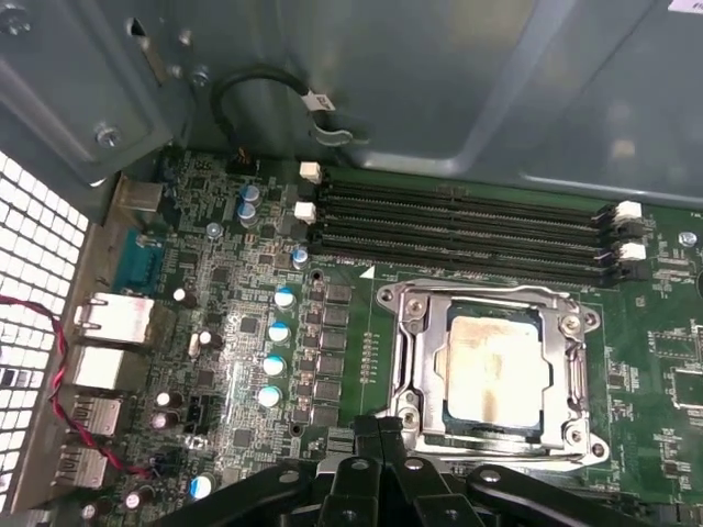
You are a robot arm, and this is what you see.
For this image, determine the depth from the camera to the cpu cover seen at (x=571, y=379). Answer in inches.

Around 7.3 in.

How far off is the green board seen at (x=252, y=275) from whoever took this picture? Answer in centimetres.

Around 19.6 cm.

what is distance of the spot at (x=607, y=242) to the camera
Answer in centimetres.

Around 20.1 cm.

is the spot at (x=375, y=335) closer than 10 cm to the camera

Nope.

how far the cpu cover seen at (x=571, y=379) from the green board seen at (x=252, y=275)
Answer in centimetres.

Around 14.6 cm.

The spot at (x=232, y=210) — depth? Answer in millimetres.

Around 205 mm.

